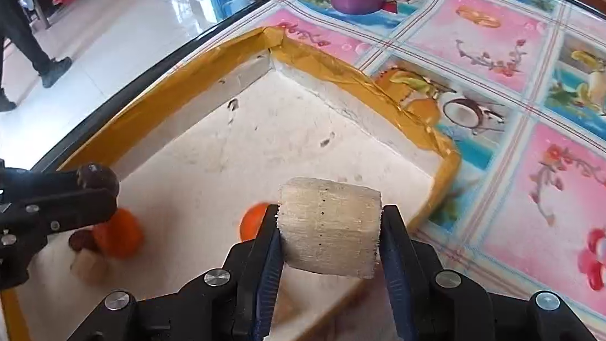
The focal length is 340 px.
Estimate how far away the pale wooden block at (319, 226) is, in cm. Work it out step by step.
Real span ≈ 3.2 cm
Edges: (277, 221), (379, 233)
Apparent span = √((379 − 277)² + (233 − 221)²) = 103 px
Distance = focal length × real span / apparent span = 340 × 3.2 / 103 = 10.6 cm
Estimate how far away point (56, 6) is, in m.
2.678
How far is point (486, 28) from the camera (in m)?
0.329
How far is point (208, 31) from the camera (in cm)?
35.0
